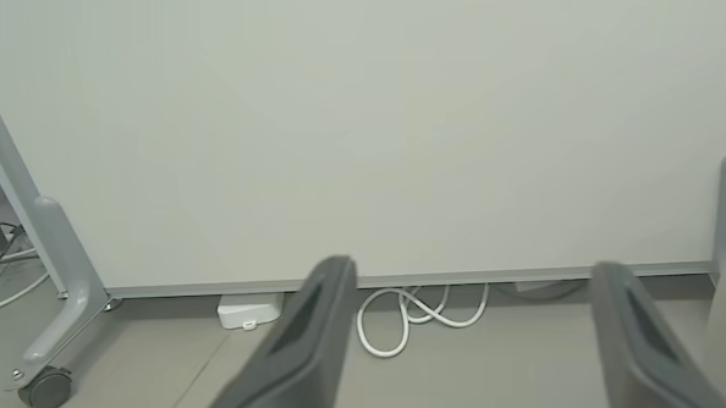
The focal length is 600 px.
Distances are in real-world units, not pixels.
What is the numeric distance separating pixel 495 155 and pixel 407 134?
0.373 feet

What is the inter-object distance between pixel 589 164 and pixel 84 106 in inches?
25.92

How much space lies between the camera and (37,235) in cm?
98.2

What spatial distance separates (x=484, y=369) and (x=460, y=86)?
0.369 meters

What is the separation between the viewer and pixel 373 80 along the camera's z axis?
741 millimetres

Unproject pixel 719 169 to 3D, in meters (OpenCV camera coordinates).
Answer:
(0.435, -0.046, 0.675)

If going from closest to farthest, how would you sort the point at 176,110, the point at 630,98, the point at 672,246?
the point at 630,98 → the point at 672,246 → the point at 176,110

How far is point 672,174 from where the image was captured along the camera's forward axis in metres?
0.694

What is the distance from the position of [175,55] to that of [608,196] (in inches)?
22.23

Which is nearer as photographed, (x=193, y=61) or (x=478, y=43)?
(x=478, y=43)

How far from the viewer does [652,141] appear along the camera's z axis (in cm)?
68.2

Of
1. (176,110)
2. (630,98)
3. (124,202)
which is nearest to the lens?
(630,98)

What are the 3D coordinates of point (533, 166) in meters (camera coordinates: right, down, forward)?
(0.215, -0.049, 0.740)

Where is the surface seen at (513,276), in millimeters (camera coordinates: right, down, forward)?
(212, 102, 826)

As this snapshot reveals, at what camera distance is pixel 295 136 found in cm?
80.5

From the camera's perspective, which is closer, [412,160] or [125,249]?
[412,160]

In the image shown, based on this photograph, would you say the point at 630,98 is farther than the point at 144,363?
No

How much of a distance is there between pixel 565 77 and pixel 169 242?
0.616 m

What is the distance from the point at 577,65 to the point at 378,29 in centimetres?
23.3

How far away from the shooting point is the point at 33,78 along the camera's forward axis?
86.5 cm

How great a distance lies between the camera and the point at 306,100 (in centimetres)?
77.9

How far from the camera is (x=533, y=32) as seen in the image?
2.179ft

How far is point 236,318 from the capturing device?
0.983 meters
